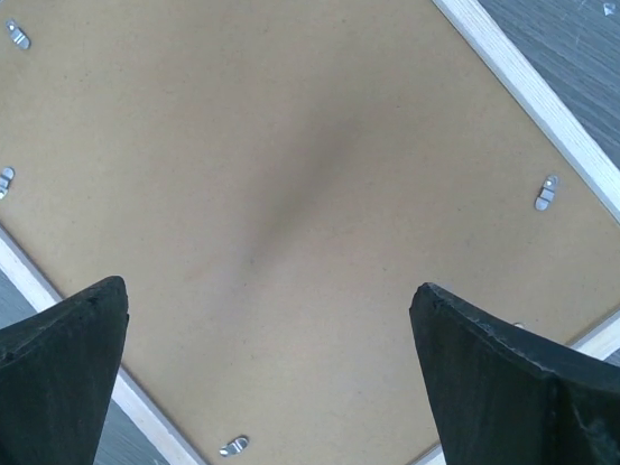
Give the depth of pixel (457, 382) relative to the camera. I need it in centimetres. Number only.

11

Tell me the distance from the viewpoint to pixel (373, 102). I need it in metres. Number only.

0.31

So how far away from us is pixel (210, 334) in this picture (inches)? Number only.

13

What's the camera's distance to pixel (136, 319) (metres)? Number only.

0.32

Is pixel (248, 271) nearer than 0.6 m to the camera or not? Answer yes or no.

yes

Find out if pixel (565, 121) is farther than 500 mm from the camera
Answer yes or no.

no

